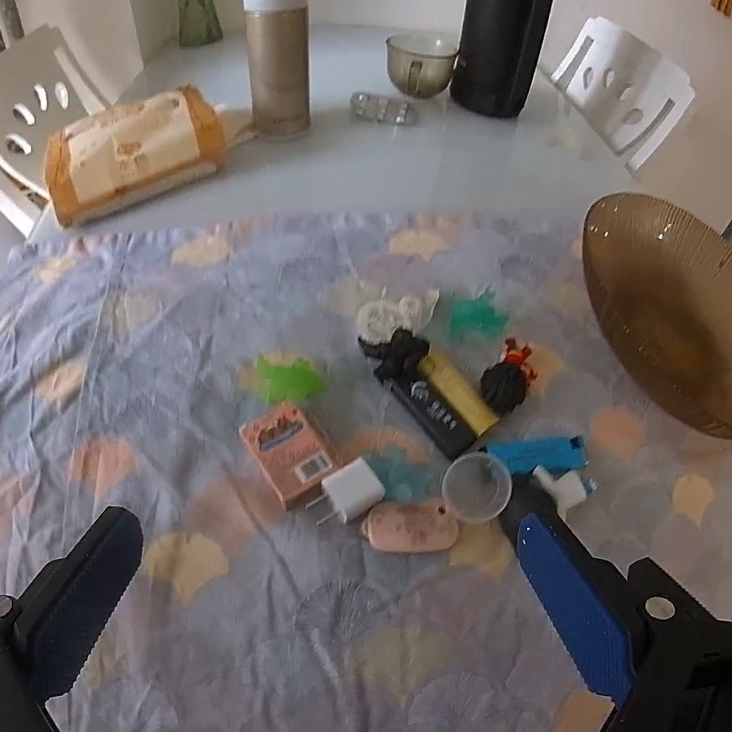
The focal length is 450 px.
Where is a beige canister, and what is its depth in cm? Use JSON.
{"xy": [277, 4], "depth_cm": 33.1}
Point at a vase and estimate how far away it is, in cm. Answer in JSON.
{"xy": [199, 27], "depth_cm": 67.9}
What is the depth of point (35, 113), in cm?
51.8
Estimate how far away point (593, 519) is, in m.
0.26
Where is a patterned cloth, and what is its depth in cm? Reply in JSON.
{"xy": [281, 680], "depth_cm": 21.8}
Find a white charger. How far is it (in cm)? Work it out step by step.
Position in the image: (354, 488)
Edge pixels: (332, 474), (358, 517)
Apparent size = √((358 − 332)² + (517 − 474)²) = 50 px
Real size ≈ 2.9 cm
Depth = focal length × real size / apparent size = 450 × 2.9 / 50 = 26.1 cm
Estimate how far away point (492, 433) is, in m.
0.30
